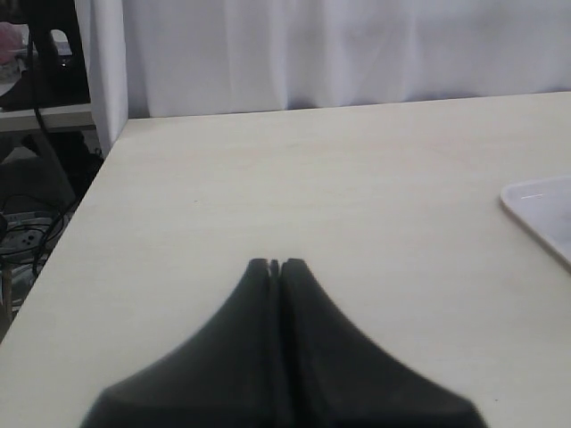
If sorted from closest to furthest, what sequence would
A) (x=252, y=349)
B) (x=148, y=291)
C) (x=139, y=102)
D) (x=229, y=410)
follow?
(x=229, y=410)
(x=252, y=349)
(x=148, y=291)
(x=139, y=102)

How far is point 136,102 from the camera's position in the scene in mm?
665

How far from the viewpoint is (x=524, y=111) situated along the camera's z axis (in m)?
0.638

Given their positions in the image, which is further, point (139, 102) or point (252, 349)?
point (139, 102)

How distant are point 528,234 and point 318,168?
0.753ft

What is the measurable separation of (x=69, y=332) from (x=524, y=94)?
0.699 metres

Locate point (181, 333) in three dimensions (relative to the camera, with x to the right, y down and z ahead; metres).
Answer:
(-0.077, 0.106, 0.333)

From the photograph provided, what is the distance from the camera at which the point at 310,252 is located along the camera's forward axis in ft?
1.322

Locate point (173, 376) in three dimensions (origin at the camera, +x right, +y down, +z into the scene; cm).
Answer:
(-1.5, 2.5, 6.1)

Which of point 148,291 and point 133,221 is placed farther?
point 133,221

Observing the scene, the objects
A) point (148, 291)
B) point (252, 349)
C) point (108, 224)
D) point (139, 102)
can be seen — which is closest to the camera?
point (252, 349)

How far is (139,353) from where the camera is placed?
32.1cm

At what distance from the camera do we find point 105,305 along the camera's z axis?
1.188 feet

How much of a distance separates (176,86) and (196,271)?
0.358 metres

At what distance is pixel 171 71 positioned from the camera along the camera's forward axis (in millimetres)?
641

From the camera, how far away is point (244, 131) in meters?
0.626

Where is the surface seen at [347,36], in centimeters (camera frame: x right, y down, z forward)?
(9.2, -22.8, 63.6)

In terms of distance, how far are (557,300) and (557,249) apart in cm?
5.8

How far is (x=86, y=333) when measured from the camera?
13.36 inches

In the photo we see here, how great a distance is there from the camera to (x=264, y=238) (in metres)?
0.423

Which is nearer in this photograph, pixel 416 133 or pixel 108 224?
pixel 108 224

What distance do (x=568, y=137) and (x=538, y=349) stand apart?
364 mm

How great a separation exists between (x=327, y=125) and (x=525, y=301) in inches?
14.26
